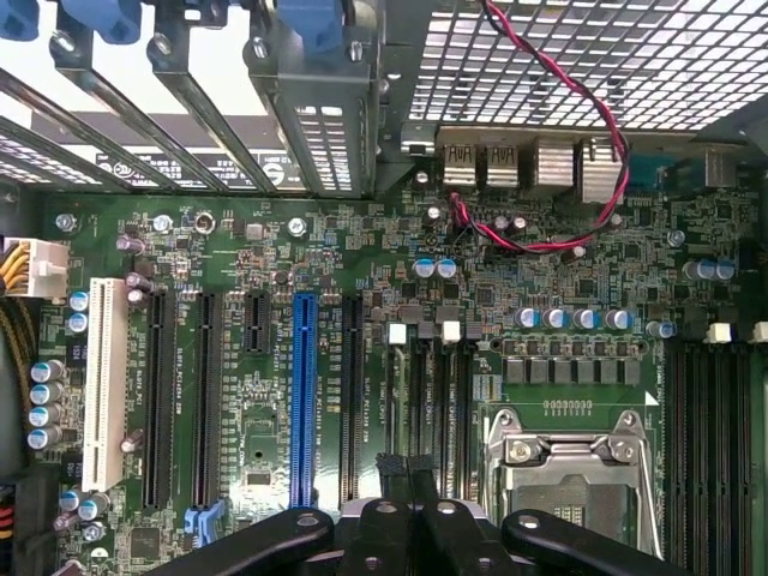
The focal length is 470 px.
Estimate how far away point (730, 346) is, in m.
0.207
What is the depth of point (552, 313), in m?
0.204
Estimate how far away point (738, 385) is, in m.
0.208
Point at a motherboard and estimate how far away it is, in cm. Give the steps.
Pixel: (305, 339)
Endpoints: (60, 385), (668, 371)
Apparent size = √((668 − 60)² + (385 − 371)²) = 608 px
Physical size ≈ 26.8 cm
Depth = focal length × physical size / apparent size = 470 × 26.8 / 608 = 20.7 cm
